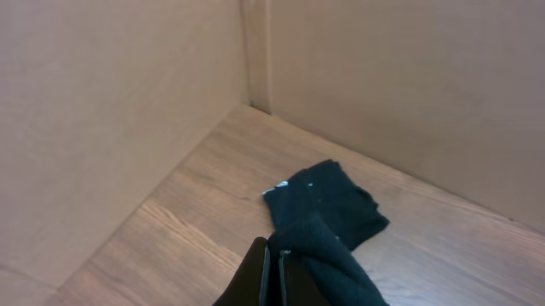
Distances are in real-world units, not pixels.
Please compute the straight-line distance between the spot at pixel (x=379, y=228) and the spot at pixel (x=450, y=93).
29.4cm
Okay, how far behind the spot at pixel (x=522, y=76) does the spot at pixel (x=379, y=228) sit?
16.9cm
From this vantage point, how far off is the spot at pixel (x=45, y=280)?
51.3cm
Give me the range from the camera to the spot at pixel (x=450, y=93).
48.8cm
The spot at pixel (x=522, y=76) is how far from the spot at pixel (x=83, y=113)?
68.2cm
